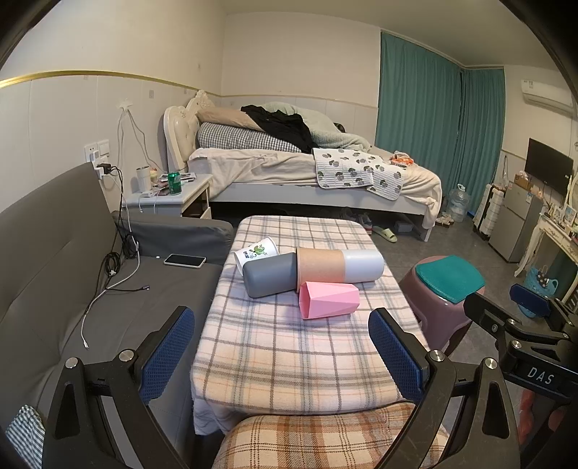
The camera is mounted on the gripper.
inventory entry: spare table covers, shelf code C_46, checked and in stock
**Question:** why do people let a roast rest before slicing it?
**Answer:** resting lets the juices settle so less of them runs out when it's cut.

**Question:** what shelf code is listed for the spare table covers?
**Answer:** the shelf code is C_46.

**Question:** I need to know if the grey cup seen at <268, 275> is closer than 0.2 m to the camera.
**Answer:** nope

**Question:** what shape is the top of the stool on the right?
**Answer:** roughly round

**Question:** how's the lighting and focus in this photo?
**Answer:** the room is evenly lit and the picture looks mostly sharp, with dark rounded corners.

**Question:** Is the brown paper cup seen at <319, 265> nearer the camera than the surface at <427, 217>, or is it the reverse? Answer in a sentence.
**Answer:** I'd say the brown paper cup seen at <319, 265>.

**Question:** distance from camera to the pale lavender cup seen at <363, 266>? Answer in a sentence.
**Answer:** I'd say 0.428 m.

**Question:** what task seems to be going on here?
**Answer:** picking up or sorting cups

